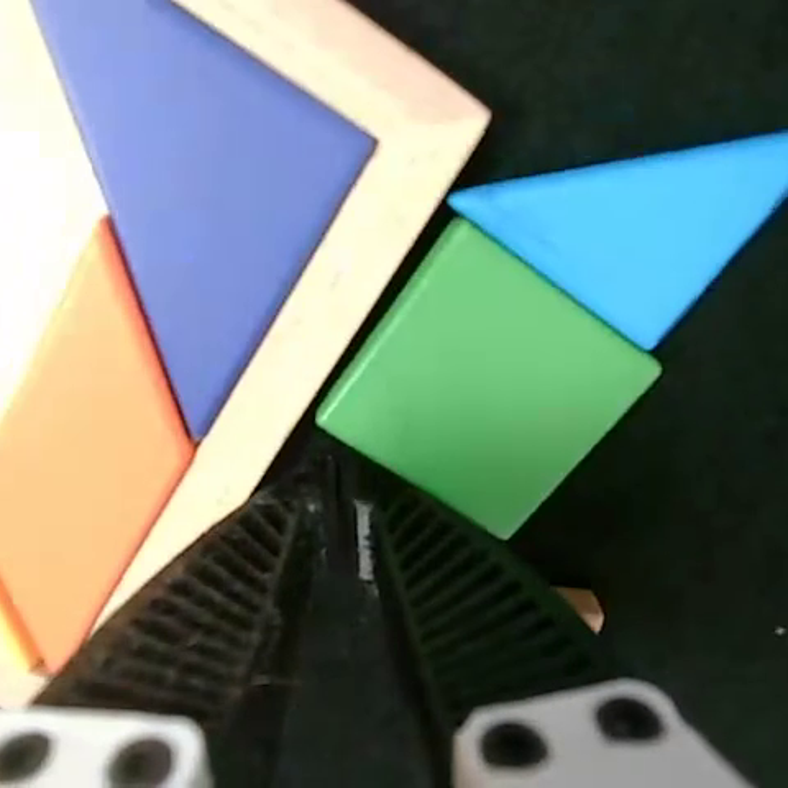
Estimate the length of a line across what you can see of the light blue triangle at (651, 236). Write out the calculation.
Real size ≈ 2.4 cm
Edges: (637, 158), (668, 330)
Size in the image = √((668 - 637)² + (330 - 158)²) = 175 px
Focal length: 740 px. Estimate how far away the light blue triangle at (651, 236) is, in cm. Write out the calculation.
Depth = focal length · real size / size in the image = 740 · 2.4 / 175 = 10.1 cm
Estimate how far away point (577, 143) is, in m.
0.102
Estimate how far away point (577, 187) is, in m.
0.100
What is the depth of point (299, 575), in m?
0.107
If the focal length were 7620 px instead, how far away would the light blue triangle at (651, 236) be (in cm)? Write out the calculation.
Depth = focal length · real size / size in the image = 7620 · 2.4 / 175 = 104.5 cm
